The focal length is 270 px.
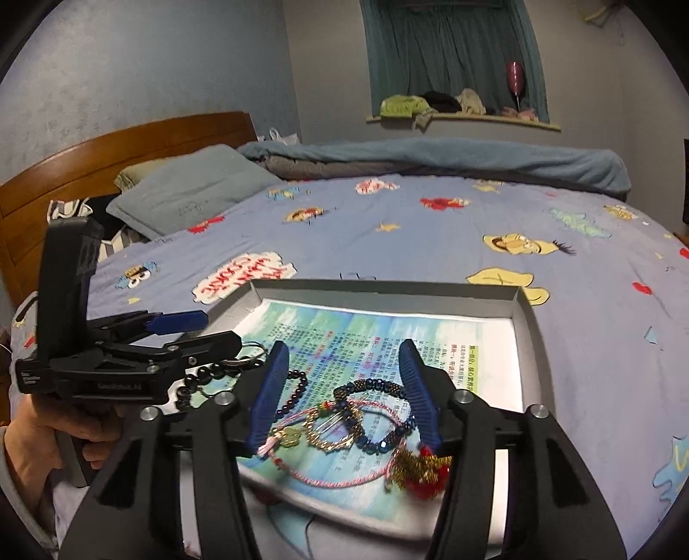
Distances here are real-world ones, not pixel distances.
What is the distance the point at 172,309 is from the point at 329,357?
259mm

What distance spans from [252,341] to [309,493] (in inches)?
6.48

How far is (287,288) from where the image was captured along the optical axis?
289 mm

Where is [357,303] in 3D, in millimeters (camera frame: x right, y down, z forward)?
(16, 20, 260)

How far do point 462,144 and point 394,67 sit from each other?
66.27 inches

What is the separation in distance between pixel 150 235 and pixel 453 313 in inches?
33.08

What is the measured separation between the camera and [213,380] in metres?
0.205

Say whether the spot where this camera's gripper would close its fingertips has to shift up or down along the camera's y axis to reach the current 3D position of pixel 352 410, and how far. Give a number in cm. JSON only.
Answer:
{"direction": "down", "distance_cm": 4.8}

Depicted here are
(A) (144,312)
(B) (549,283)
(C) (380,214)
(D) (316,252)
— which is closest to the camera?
(A) (144,312)

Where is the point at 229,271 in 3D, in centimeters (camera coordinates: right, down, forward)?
(-17.9, -1.8, 40.0)

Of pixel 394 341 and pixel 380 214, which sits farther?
pixel 380 214

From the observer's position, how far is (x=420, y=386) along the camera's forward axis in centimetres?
8.5

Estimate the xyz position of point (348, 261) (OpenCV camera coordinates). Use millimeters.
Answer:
(10, -31, 379)

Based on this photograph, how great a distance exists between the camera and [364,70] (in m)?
1.656

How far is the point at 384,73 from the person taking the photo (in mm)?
1712

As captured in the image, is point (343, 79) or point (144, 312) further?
point (343, 79)

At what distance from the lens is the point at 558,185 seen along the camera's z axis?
0.660 metres

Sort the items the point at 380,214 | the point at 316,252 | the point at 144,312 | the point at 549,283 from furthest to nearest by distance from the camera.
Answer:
the point at 380,214 > the point at 316,252 > the point at 549,283 > the point at 144,312

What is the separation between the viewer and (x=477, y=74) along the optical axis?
1681 mm

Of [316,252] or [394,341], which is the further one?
[316,252]

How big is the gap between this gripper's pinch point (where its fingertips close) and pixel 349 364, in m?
0.081

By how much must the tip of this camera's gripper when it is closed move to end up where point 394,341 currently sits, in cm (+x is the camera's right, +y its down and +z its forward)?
(4.4, 1.3, 8.7)

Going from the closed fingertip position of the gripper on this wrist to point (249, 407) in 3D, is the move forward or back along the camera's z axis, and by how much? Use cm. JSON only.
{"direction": "back", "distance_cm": 5.6}

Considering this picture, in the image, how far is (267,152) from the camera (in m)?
1.192

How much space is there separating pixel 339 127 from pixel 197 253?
2.024 m

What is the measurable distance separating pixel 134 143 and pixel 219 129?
1.915 feet

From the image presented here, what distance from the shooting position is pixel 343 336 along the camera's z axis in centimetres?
23.6
